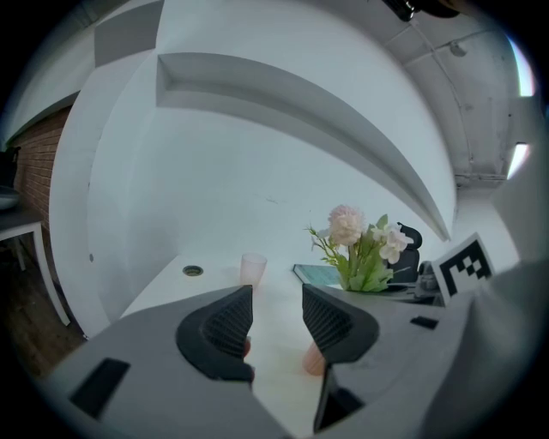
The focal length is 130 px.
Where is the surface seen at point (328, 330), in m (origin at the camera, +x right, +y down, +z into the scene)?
(0.032, 0.067, 0.061)

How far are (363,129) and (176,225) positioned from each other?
886mm

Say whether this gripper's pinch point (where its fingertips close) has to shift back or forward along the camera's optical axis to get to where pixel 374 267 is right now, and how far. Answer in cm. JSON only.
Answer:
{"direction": "forward", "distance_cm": 3.9}

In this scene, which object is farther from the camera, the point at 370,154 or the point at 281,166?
the point at 370,154

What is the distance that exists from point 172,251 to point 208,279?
0.701ft

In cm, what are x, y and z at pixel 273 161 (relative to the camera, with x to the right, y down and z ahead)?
(-0.9, -22.4, 47.3)

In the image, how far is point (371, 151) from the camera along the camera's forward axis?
0.59 metres

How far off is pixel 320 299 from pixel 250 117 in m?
0.58

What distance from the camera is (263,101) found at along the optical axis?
42.0 centimetres

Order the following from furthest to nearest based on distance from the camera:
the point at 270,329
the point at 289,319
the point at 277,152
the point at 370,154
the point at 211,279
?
the point at 370,154, the point at 277,152, the point at 211,279, the point at 289,319, the point at 270,329

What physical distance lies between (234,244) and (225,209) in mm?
140

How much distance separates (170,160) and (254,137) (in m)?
0.33

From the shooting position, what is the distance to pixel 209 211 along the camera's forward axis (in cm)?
44.1

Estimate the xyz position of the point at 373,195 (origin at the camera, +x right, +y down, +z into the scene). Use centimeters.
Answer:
(57.1, -13.9, 64.3)

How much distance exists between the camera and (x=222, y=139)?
1.350ft

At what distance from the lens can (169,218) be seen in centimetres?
40.2

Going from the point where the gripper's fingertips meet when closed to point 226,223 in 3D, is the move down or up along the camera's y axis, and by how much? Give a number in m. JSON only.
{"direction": "up", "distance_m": 0.040}

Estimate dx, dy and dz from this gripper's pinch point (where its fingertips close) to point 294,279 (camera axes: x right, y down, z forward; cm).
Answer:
(7.0, 19.0, 38.9)

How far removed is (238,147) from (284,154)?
177 millimetres

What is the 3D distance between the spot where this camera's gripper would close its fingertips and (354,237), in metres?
0.11

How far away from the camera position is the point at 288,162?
19.28 inches

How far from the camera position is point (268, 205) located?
0.49 meters

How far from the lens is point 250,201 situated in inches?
18.71

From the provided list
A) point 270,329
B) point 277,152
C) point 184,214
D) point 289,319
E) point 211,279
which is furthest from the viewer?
point 277,152

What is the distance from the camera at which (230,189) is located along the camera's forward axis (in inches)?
17.68

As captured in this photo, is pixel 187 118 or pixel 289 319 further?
pixel 187 118

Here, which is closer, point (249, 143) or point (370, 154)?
point (249, 143)
